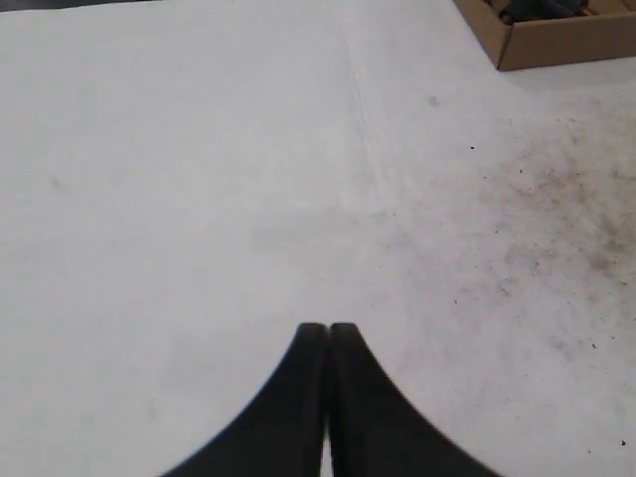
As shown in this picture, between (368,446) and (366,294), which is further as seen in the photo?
(366,294)

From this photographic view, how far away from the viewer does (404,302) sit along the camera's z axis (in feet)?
0.858

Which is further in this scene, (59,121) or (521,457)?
(59,121)

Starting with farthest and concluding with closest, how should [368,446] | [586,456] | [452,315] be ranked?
[452,315], [586,456], [368,446]

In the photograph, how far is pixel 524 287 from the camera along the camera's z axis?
266 mm

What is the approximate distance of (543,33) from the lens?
366mm

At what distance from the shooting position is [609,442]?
8.56 inches

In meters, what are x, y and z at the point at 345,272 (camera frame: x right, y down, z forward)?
(0.015, 0.031, 0.273)

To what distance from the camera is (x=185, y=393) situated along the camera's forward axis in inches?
9.21

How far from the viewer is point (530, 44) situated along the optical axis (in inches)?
14.63

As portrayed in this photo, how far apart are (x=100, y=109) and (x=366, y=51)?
0.693ft

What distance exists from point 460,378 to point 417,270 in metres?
0.061

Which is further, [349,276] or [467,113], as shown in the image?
[467,113]

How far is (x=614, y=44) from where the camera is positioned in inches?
15.12

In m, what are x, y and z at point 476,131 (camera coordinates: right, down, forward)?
(0.110, -0.059, 0.342)

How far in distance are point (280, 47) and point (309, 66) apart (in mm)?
36

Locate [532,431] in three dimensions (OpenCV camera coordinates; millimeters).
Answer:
(95, 96, 221)

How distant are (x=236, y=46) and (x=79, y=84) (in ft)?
0.415

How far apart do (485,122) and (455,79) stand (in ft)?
0.168

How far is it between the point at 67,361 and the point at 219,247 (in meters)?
0.094

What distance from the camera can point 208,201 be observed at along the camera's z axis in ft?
1.008

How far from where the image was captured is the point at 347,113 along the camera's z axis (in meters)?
0.357

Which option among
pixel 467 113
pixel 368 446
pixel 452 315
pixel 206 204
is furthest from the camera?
pixel 467 113
